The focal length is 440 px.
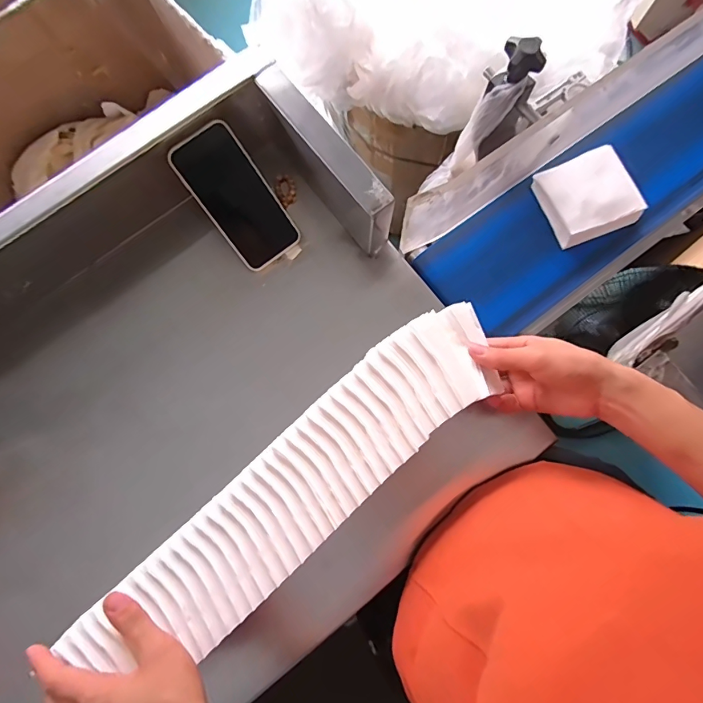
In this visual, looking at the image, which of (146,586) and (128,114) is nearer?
(146,586)

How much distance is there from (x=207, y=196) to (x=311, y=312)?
175mm

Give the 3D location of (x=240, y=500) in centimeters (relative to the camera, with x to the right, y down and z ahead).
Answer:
(-9.9, 13.3, 39.6)

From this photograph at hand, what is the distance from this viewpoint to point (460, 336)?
43.0 cm

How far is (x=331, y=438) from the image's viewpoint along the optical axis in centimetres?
40.5

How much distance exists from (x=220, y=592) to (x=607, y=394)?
381mm

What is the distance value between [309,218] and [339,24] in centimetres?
39.7

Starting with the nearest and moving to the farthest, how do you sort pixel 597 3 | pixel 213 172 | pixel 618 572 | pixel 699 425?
pixel 618 572 < pixel 699 425 < pixel 213 172 < pixel 597 3

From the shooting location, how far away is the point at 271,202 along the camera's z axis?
1.689 ft

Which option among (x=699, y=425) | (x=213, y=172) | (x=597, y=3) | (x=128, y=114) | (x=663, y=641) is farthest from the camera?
(x=128, y=114)

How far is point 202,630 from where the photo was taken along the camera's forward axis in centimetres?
37.9

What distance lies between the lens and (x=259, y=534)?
391mm

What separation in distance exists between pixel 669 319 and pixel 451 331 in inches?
8.73

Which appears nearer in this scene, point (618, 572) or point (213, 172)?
point (618, 572)

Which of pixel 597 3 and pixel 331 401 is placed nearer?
pixel 331 401

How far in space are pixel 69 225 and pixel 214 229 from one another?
15.5 centimetres

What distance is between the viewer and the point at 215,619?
38.0 cm

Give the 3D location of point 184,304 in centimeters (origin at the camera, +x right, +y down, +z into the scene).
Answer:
(-20.5, -5.7, 54.5)

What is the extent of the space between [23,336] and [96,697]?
37.5 centimetres

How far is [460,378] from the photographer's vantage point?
0.416 metres

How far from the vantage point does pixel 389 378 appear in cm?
41.6

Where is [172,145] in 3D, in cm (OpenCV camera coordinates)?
(-18.8, -21.7, 46.5)

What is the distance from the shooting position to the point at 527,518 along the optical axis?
33.7 cm
